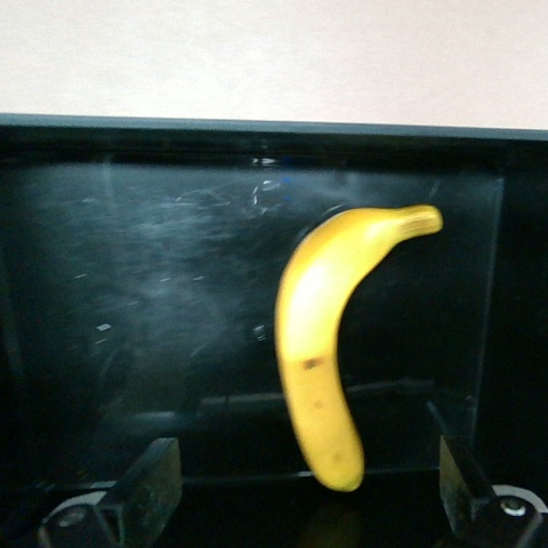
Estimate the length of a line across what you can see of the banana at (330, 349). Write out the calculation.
Real span ≈ 15.1 cm
Edge pixels: (300, 445), (375, 209)
Span in pixels = √((375 - 300)² + (445 - 209)²) = 248 px
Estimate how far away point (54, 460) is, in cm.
28.9
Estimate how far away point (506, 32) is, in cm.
25.4
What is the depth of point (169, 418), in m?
0.292
